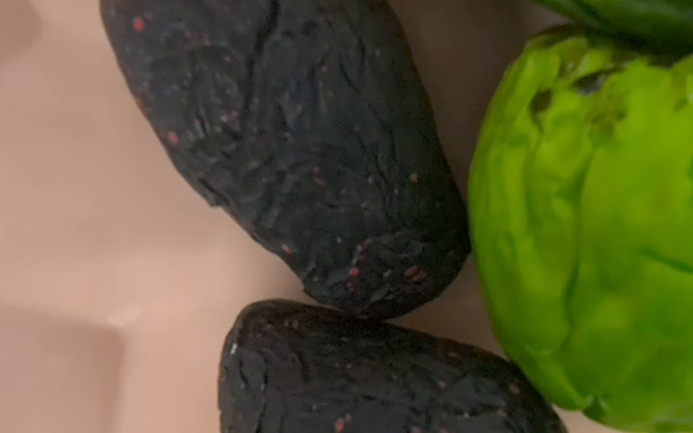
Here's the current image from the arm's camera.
What is the distance between the camera and point <527, 379>?
around 0.109 m
Could you estimate how far point <71, 76> is from the camera?
around 0.144 m
Need depth of point <649, 348> from the camera.
around 0.084 m
Estimate depth: point <115, 228>.
around 0.150 m
Please tell me whether point <345, 278> or point <606, 167> is farther from the camera.
point <345, 278>
